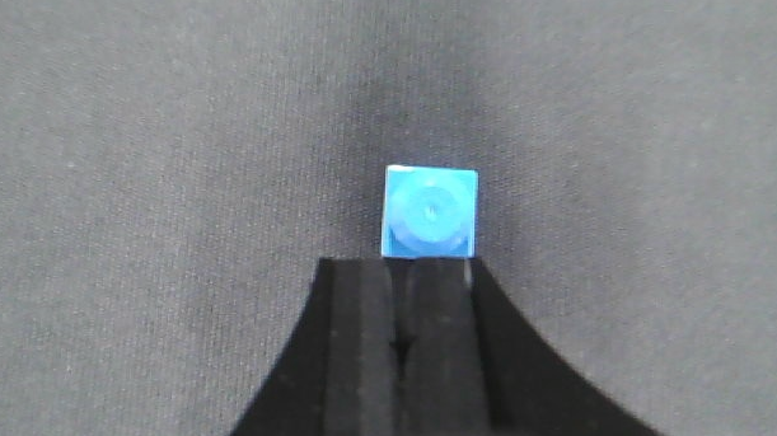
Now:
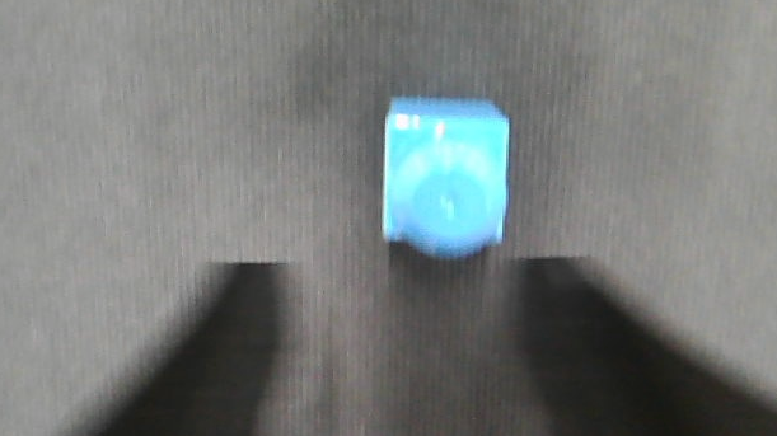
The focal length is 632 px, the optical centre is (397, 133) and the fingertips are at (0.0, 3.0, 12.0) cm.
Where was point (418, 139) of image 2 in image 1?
[409, 173]
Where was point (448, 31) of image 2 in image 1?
[433, 126]
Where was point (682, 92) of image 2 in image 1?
[609, 177]
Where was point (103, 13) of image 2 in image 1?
[178, 104]
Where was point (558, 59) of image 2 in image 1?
[515, 150]
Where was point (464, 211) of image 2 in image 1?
[443, 217]
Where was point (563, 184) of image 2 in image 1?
[523, 247]
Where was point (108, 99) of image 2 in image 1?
[171, 166]
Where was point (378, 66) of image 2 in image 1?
[380, 150]
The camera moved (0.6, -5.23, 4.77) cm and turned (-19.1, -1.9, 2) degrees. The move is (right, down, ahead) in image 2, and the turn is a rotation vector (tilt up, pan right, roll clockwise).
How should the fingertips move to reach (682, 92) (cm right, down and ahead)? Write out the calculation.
Match in image 1: (609, 177)
Lens distortion: small
Without the rotation = (609, 177) rotated by (19.1, 1.9, -2) degrees = (638, -47)
Shift in y = -47 - 92 = -139 px
Pixels from centre = -47 - 133 = -180 px
Depth = (focal length * move down - pixels from centre * move ahead) / shift = (632 * (-5.23) - (-180) * 4.77) / (-139) = (-3305.36 - (-858.6)) / (-139) = -2446.76 / (-139) = 17.6 cm
Right of the camera = (x - centre x) * depth / focal length = (682 - 397) * 17.6 / 632 = 7.9 cm
Down from the camera = (y - centre y) * depth / focal length = (92 - 133) * 17.6 / 632 = -1.1 cm
From the fingertips = (right, down, depth) - fingertips = (7.9, -1.1, 17.6) - (0.0, 3.0, 12.0) = (7.9, -4.1, 5.6) cm
Between the fingers? no
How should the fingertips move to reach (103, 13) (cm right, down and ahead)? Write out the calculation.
Match in image 1: (178, 104)
Lens distortion: small
Without the rotation = (178, 104) rotated by (19.1, 1.9, -2) degrees = (182, -109)
Shift in y = -109 - 13 = -122 px
Pixels from centre = -109 - 133 = -242 px
Depth = (focal length * move down - pixels from centre * move ahead) / shift = (632 * (-5.23) - (-242) * 4.77) / (-122) = (-3305.36 - (-1154.34)) / (-122) = -2151.02 / (-122) = 17.6 cm
Right of the camera = (x - centre x) * depth / focal length = (103 - 397) * 17.6 / 632 = -8.2 cm
Down from the camera = (y - centre y) * depth / focal length = (13 - 133) * 17.6 / 632 = -3.3 cm
From the fingertips = (right, down, depth) - fingertips = (-8.2, -3.3, 17.6) - (0.0, 3.0, 12.0) = (-8.2, -6.3, 5.6) cm
Between the fingers? no
